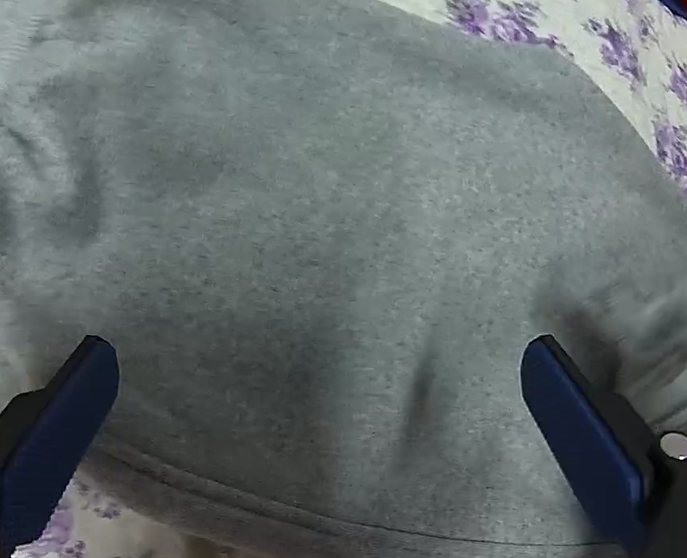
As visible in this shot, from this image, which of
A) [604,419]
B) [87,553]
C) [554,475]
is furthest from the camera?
[554,475]

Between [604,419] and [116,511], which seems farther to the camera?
[116,511]

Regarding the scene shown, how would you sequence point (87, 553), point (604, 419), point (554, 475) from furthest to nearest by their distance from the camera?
point (554, 475), point (87, 553), point (604, 419)

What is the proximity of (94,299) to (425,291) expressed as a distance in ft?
0.39

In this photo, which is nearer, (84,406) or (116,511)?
(84,406)

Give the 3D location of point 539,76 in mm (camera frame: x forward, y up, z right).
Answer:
(206, 92, 93)

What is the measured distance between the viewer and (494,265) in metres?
0.20

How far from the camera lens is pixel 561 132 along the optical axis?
8.22 inches

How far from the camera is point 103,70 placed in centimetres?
14.5

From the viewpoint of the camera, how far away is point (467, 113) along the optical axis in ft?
0.65

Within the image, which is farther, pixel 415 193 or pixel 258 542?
pixel 415 193

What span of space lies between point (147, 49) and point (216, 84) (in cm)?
2.9

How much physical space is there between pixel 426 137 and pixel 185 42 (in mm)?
101

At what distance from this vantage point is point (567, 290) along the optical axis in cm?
21.0

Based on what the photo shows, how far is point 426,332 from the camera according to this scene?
190 millimetres

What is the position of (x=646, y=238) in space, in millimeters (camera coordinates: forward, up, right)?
(224, 15, 158)

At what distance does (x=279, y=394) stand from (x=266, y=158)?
3.32 inches

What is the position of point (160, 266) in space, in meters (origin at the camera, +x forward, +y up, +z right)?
(0.157, 0.003, -0.060)

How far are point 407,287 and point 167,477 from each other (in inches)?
4.33

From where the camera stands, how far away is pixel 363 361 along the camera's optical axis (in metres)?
0.18

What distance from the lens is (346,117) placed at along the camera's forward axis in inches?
7.20

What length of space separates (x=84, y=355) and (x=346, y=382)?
0.320 feet

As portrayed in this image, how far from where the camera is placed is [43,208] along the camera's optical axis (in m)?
0.14
